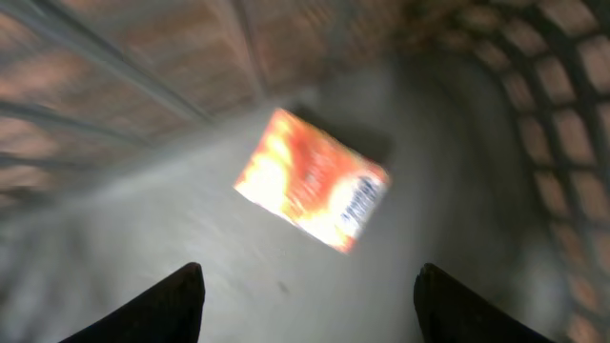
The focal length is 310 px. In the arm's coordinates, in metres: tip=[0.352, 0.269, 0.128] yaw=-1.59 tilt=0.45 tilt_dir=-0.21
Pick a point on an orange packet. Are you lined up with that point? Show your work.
Orange packet: at (308, 179)
Going straight down, the gripper lands at: (292, 227)
Offset right in the picture ≈ 0.008 m
Offset up in the picture ≈ 0.028 m
Picture right, in the arm's axes = (cos(yaw), sin(yaw)) = (cos(-1.59), sin(-1.59)) = (-0.019, -1.000)
Picture up, in the arm's axes = (-sin(yaw), cos(yaw)) = (1.000, -0.019)
Move = offset right × picture right + offset up × picture up = 0.008 × (-0.019, -1.000) + 0.028 × (1.000, -0.019) = (0.028, -0.009) m
Goal = tip + move = (0.352, 0.269) + (0.028, -0.009) = (0.380, 0.260) m
Length of the move = √(0.028² + (-0.009)²) = 0.029 m
Lined up (within 0.02 m)? 0.029 ≥ 0.02, so no
